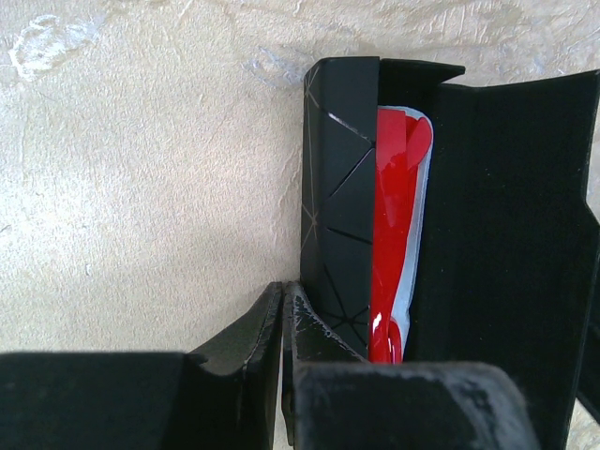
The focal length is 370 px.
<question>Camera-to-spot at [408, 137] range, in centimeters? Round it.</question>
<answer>14</answer>
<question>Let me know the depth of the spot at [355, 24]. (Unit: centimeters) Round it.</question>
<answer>14</answer>
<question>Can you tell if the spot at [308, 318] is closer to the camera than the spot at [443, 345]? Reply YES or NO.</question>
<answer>YES</answer>
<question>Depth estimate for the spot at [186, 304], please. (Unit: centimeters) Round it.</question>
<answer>14</answer>
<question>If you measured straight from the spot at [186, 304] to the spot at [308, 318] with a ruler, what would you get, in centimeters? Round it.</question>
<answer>6</answer>
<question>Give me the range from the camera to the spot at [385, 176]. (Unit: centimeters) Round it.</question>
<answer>13</answer>
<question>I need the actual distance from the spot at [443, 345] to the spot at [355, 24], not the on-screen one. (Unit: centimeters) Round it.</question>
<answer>14</answer>
